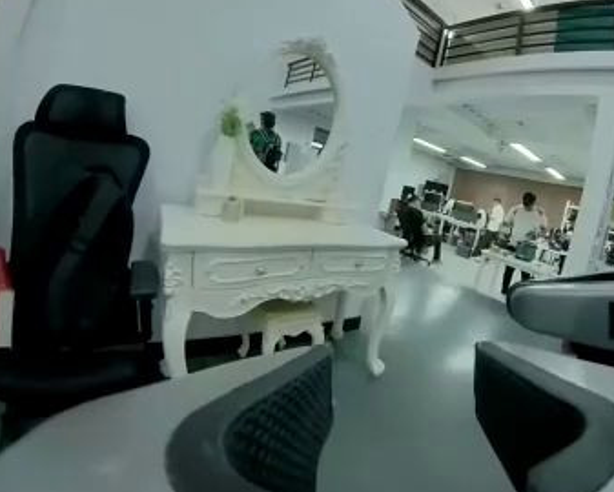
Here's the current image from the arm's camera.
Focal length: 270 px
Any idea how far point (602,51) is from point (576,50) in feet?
about 1.6 ft
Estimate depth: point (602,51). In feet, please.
about 4.0 ft
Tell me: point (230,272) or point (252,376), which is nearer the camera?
point (252,376)
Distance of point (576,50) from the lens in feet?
about 5.2 ft
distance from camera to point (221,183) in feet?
about 3.5 ft
